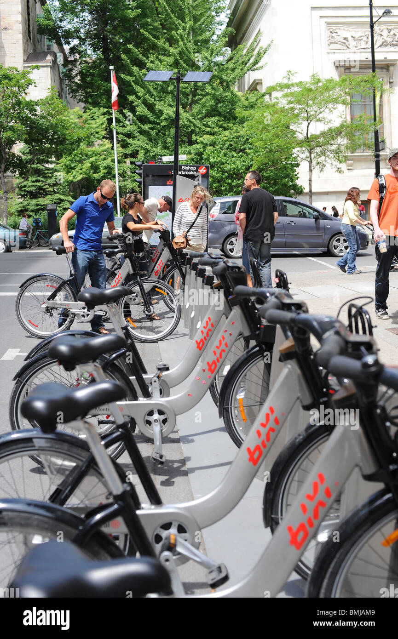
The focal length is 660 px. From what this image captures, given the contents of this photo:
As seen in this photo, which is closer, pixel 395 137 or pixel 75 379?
pixel 75 379

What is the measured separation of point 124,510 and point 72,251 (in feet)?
20.4

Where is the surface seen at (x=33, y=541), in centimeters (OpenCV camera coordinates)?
(-50, 67, 199)

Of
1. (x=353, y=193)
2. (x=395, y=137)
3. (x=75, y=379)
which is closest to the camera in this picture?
(x=75, y=379)

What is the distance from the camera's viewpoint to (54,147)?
112 ft

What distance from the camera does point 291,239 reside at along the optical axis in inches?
776

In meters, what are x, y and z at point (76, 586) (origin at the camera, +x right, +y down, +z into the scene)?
(-0.20, 0.45, 1.09)

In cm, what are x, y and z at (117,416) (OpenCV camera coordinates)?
(-32, 39, 262)

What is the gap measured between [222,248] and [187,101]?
16.9m

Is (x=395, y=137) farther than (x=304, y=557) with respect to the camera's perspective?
Yes

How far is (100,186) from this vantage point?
795cm

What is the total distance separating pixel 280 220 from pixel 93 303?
16.1 meters

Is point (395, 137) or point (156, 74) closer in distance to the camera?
point (156, 74)

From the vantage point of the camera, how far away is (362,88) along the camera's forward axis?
97.1ft

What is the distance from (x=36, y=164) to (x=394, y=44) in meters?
21.9

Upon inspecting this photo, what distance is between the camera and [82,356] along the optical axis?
97.7 inches

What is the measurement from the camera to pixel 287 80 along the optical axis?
35781 millimetres

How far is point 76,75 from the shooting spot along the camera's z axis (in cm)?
4397

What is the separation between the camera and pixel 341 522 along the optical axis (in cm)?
202

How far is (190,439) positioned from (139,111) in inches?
1250

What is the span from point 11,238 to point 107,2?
20.6m

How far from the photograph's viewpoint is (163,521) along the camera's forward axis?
271 centimetres

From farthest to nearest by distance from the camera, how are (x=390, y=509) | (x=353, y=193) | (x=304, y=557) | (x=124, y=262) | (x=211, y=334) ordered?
(x=353, y=193) → (x=124, y=262) → (x=211, y=334) → (x=304, y=557) → (x=390, y=509)
